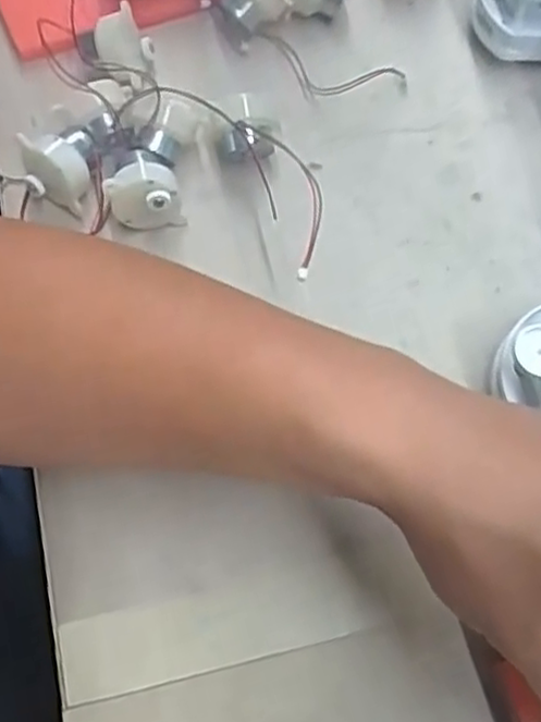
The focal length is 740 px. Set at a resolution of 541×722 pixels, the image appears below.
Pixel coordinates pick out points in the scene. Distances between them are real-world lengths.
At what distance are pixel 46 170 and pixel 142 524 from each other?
163mm

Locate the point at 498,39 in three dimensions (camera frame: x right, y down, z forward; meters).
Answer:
(0.113, -0.159, 0.358)

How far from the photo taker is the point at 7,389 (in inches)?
10.38

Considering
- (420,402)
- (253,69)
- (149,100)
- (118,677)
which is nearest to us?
(420,402)

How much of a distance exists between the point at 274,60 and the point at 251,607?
0.263m

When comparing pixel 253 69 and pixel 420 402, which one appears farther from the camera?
pixel 253 69

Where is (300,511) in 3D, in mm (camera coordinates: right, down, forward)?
(13, 63, 312)

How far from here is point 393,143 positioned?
1.189 ft

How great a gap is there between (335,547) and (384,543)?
0.066 feet

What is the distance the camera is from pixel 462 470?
209mm

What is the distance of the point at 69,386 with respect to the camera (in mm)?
256

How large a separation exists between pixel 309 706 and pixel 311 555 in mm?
56

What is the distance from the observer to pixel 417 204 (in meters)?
0.351

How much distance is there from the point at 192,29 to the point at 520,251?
208 mm

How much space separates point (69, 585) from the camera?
0.309 meters

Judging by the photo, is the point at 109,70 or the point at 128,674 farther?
the point at 109,70

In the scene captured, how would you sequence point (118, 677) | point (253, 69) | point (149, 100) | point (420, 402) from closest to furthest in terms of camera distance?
point (420, 402)
point (118, 677)
point (149, 100)
point (253, 69)

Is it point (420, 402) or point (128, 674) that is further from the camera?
point (128, 674)

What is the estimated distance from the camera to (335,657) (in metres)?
0.298

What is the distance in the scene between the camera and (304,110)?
0.367 metres

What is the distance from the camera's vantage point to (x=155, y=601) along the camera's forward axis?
12.16 inches

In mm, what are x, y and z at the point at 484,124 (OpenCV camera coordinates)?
(107, -118, 363)

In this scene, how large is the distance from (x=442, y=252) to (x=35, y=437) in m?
0.197
